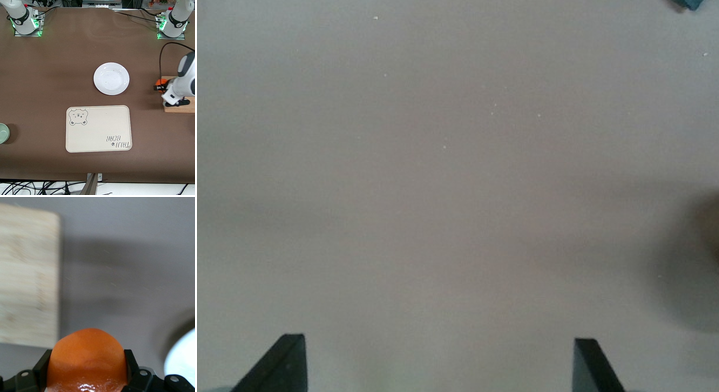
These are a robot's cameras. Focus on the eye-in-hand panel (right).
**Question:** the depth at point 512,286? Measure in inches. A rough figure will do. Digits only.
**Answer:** 23

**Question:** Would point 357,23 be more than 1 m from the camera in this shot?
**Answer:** No

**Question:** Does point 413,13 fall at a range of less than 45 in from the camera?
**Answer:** Yes

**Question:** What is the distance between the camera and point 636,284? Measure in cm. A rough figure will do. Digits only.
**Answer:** 58

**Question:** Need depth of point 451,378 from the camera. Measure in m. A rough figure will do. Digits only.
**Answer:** 0.64

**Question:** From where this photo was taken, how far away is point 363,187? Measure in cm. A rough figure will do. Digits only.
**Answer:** 57

